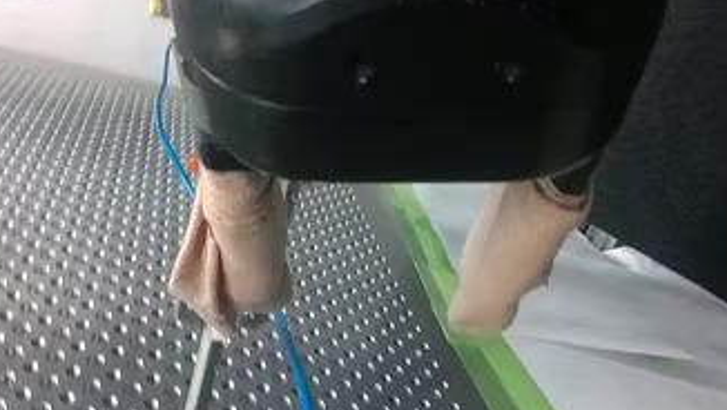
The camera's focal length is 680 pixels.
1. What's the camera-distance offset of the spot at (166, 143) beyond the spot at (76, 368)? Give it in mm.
about 312 mm
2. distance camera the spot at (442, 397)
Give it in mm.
about 412 mm
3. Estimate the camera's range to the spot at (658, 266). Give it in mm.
about 815 mm
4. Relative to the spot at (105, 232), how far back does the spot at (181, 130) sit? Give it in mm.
about 229 mm
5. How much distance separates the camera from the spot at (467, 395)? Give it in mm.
about 424 mm
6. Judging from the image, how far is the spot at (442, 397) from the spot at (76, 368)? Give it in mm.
about 212 mm
